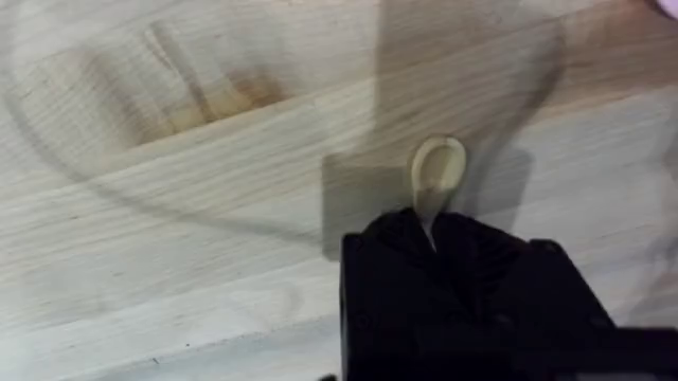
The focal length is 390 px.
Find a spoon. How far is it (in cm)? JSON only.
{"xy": [434, 175], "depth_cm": 19.3}
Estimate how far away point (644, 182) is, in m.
0.205
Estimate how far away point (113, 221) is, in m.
0.202
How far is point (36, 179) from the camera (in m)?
0.187
